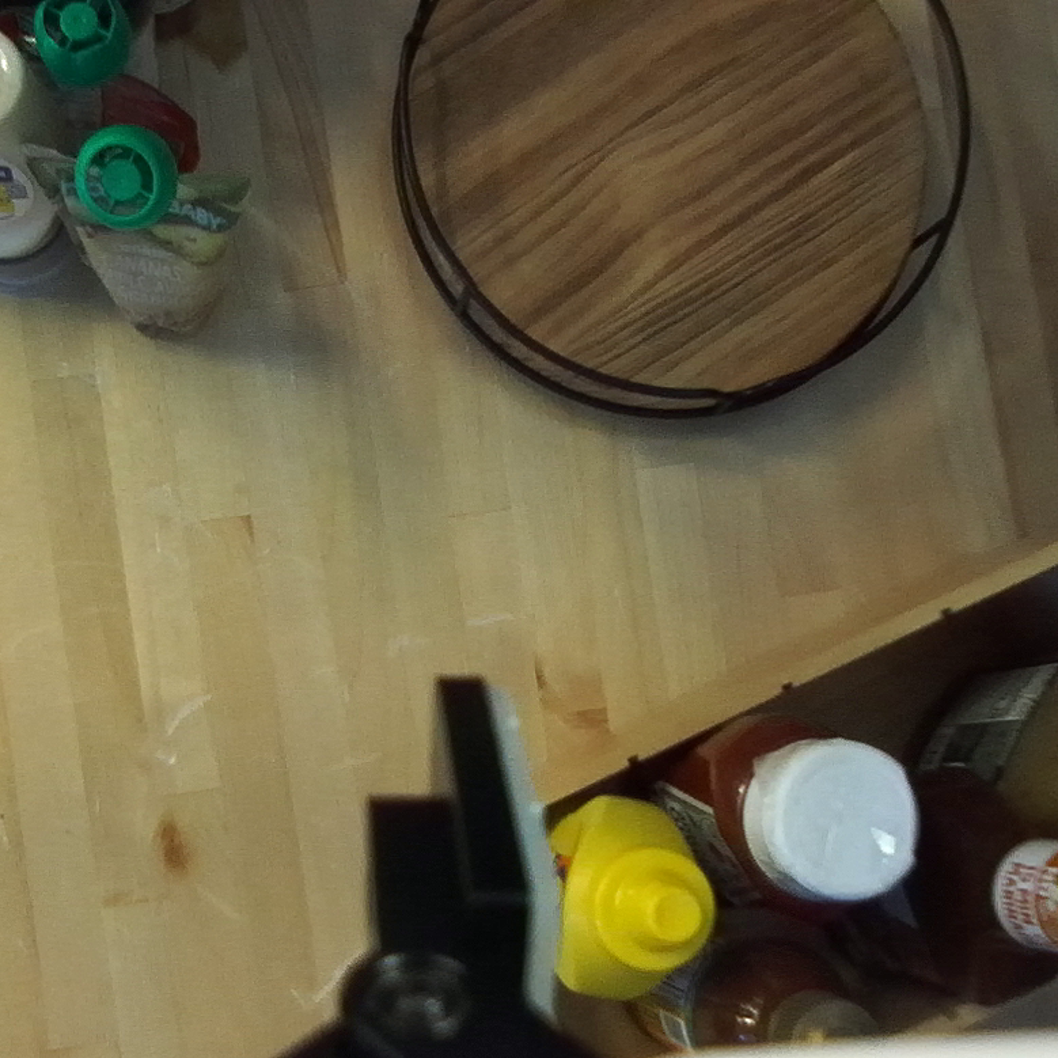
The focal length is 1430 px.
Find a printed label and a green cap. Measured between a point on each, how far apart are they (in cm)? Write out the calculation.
Printed label: at (1032, 868), depth ≈ 44.5 cm
Green cap: at (128, 165), depth ≈ 45.5 cm
Offset in the image plane ≈ 36.1 cm
Depth offset = 45.5 - 44.5 = 1.0 cm
Total distance = √(offset in the image plane² + depth offset²) = √(36.1² + 1.0²) = 36.1 cm
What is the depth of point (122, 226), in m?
0.474
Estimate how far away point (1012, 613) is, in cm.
56.5
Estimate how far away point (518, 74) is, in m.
0.601
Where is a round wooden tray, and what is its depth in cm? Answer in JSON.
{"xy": [662, 155], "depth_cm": 60.4}
